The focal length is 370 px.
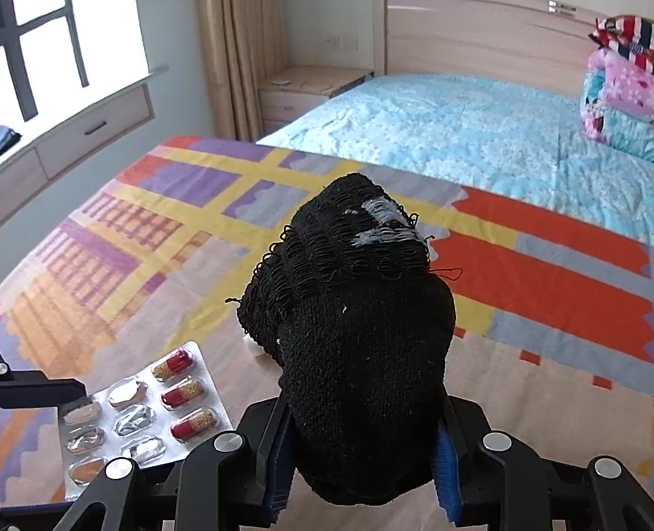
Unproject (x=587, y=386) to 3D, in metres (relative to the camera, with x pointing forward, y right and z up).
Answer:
(0.171, 0.151, -0.071)

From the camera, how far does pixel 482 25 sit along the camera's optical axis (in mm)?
1338

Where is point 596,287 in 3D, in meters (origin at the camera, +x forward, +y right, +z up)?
(0.220, 0.196, -0.014)

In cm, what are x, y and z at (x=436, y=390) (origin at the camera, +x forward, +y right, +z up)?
(8.6, 2.7, -3.1)

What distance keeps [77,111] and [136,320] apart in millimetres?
1427

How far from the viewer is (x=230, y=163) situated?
1.322ft

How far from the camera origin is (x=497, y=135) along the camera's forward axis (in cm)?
101.2

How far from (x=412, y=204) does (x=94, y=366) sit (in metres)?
0.286

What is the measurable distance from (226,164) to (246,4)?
1.608 metres

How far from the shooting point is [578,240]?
25.7 centimetres

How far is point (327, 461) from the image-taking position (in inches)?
3.33

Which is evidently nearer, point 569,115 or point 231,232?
point 231,232

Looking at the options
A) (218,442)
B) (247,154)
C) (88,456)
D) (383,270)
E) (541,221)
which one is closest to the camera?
(218,442)

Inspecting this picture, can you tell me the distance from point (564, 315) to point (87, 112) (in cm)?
164.4

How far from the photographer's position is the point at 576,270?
235mm

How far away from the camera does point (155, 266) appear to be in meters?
0.294

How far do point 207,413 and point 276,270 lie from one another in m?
0.078

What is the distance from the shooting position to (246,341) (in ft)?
0.754

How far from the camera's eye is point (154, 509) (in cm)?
6.3

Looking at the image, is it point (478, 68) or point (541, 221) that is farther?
point (478, 68)

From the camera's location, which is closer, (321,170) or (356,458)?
(356,458)

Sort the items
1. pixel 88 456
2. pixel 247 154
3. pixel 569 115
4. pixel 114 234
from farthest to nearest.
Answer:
pixel 569 115 > pixel 247 154 > pixel 114 234 > pixel 88 456

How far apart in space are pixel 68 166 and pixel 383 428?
1.596 meters
